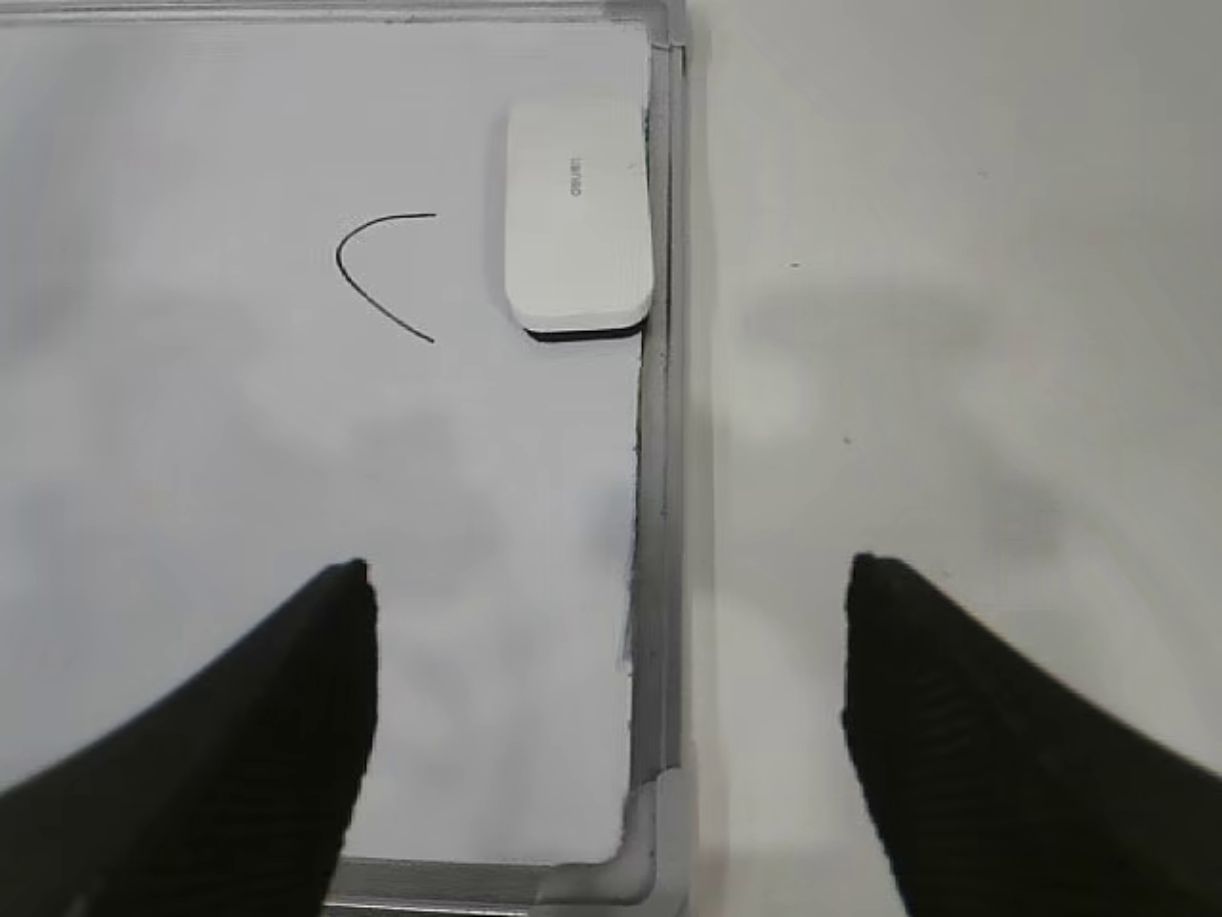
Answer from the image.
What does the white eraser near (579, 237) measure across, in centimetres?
6.3
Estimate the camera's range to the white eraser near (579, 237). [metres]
0.412
